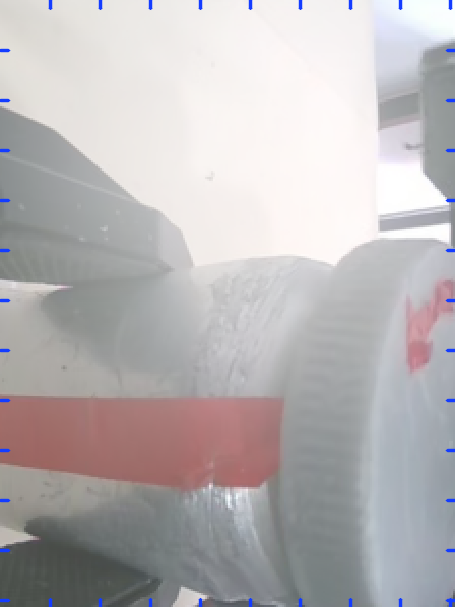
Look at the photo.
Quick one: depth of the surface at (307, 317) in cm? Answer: about 6.3 centimetres
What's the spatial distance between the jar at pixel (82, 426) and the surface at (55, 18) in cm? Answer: about 26.9 centimetres
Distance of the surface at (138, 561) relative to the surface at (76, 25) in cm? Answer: about 28.7 centimetres
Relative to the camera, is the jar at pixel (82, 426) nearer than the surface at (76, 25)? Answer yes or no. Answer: yes
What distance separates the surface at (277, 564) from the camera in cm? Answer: about 6.1 centimetres
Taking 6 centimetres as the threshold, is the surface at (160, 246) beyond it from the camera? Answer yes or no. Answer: yes
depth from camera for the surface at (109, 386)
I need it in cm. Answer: about 6.8 centimetres
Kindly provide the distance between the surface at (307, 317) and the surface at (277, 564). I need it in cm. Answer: about 2.7 centimetres
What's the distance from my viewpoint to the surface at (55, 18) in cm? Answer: about 28.4 centimetres
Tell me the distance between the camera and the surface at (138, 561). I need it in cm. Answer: about 7.0 centimetres
